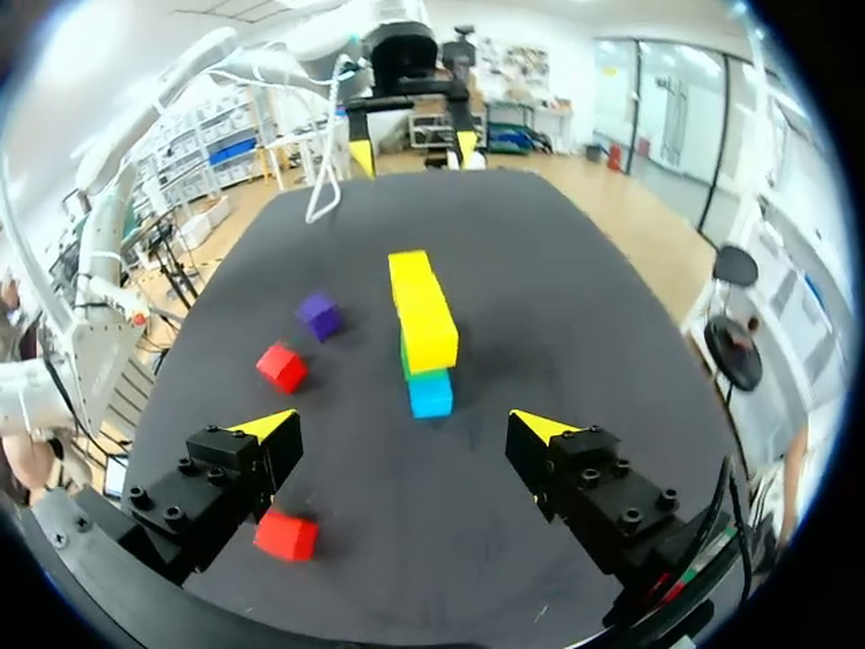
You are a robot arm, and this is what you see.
Question: In image pixel coordinates, with x growing rightward, does the red cube at (x=280, y=365) have a larger x value than the centred yellow cube at (x=430, y=334)? Format: JSON
Answer: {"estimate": "no"}

Question: In a copy of this image mirrored top-to-bottom, is the red cube at (x=280, y=365) to the left or right of the centred yellow cube at (x=430, y=334)? Format: JSON
Answer: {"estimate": "left"}

Question: Pulled directly away from the camera, would the centred yellow cube at (x=430, y=334) lead the way ahead of the purple cube at (x=319, y=311)? Format: JSON
Answer: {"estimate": "no"}

